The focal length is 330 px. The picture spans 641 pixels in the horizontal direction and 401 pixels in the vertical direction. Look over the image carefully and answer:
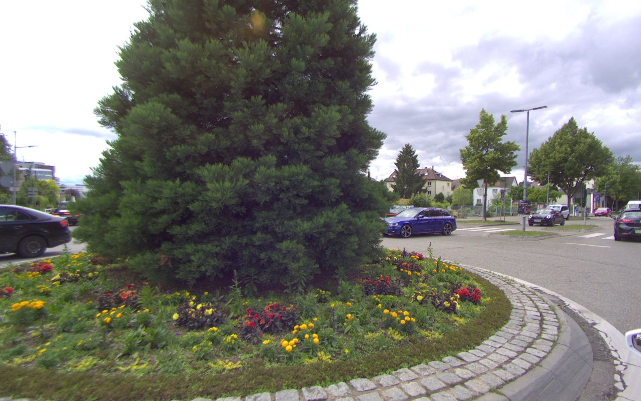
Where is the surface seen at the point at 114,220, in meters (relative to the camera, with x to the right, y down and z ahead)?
(-2.75, 0.22, 4.34)

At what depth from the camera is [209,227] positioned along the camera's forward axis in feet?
15.2

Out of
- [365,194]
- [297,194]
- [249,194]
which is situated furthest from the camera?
[365,194]

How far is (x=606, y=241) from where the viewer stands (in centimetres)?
1295

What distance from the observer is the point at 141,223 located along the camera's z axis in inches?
183

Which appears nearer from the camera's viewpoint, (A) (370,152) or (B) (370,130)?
(B) (370,130)

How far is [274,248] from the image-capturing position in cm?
420

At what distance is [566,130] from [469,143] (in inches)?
963

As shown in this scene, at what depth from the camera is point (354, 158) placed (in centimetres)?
532

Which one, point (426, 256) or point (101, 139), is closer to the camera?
point (101, 139)

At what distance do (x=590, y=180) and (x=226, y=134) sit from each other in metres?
88.4

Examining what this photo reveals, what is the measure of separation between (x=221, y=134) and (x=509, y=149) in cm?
3002

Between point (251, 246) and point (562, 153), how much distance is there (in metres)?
50.3

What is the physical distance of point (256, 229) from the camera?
461cm

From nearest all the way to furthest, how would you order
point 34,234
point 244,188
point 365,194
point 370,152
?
point 244,188 < point 365,194 < point 370,152 < point 34,234

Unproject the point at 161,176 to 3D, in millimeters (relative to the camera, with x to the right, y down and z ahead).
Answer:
(-2322, -364, 4731)

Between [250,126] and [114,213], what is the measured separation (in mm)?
2605

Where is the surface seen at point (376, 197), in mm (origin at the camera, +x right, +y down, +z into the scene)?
(945, -92, 5840)

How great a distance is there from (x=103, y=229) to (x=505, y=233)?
53.2 ft

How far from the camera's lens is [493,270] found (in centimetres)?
794

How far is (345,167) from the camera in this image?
210 inches

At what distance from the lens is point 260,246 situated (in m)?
4.57

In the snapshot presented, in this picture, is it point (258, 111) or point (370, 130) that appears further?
point (370, 130)
